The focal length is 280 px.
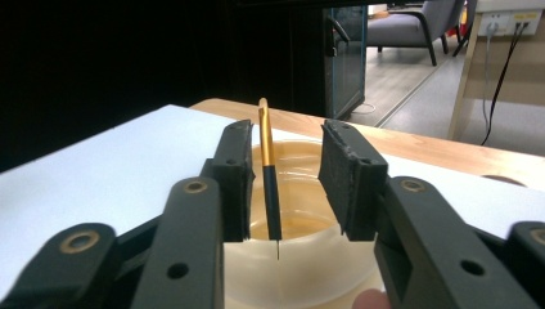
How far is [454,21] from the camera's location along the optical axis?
311.1cm

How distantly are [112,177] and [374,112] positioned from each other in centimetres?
192.4

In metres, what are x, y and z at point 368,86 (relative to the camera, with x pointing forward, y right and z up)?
(2.469, 0.853, 0.595)

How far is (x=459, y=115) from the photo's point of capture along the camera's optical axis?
4.269ft

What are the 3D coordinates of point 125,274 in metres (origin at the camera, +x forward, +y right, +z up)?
(0.061, -0.032, -0.026)

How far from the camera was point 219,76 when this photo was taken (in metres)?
1.40

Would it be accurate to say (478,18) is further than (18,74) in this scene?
Yes

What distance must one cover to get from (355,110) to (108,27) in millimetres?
1636

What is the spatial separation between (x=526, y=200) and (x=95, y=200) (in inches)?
16.65

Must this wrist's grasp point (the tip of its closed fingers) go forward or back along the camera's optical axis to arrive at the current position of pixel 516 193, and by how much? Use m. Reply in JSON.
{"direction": "forward", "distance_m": 0.130}

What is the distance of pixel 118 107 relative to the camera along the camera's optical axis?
3.605 feet

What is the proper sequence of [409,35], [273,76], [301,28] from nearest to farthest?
[301,28], [273,76], [409,35]

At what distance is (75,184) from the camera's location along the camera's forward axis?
1.150 feet

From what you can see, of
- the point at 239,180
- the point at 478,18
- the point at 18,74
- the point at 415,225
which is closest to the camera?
the point at 415,225

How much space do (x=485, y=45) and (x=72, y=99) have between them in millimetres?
1569

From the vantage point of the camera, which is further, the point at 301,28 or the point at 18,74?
the point at 301,28

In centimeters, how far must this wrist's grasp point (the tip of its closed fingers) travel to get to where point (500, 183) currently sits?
24.9

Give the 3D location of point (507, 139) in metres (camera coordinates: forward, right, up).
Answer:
(1.466, 1.244, 0.077)

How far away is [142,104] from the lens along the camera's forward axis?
3.863 ft

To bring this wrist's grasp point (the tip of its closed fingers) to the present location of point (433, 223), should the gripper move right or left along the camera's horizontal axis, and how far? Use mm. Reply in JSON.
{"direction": "right", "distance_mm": 23}

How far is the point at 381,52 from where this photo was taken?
3.49 meters

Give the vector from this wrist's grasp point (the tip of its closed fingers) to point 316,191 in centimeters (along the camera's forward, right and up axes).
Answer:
(7.3, 2.1, -1.8)

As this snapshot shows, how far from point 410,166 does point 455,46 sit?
144.79 inches

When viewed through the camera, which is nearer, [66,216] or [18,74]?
[66,216]

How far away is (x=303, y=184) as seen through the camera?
0.609ft

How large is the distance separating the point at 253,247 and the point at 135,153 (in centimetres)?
35.6

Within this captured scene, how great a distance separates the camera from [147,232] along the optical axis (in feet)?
0.23
